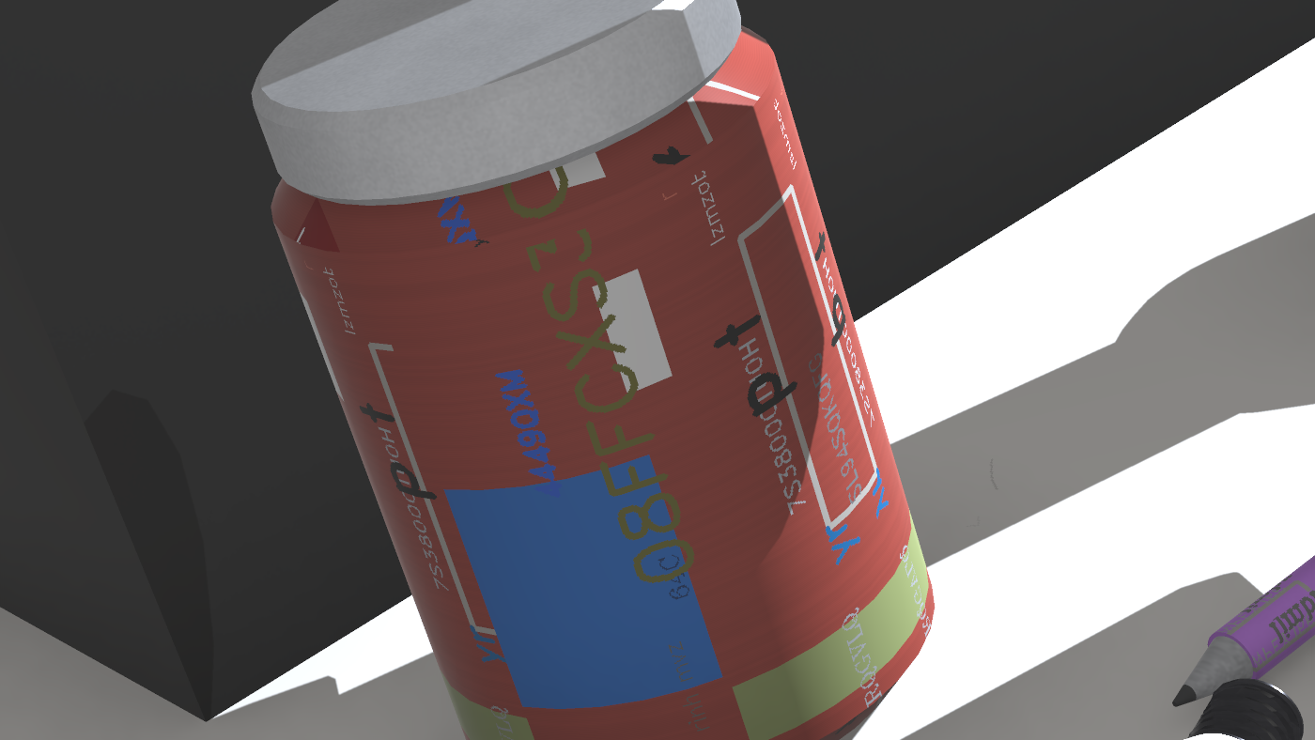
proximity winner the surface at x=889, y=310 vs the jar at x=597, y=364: jar at x=597, y=364
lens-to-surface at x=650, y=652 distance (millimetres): 498
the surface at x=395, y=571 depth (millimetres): 603
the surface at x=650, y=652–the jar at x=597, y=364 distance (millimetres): 48
